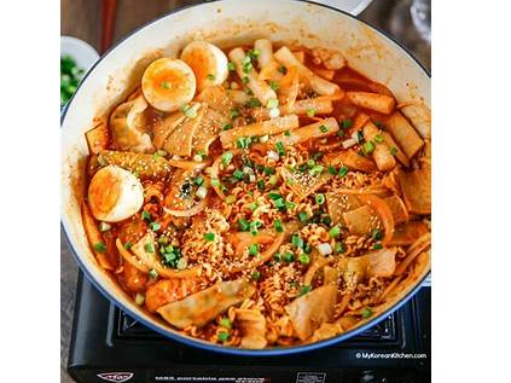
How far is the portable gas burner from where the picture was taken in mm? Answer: 956
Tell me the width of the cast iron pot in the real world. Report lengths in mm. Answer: 310
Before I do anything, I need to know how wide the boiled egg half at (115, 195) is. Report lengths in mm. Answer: 47
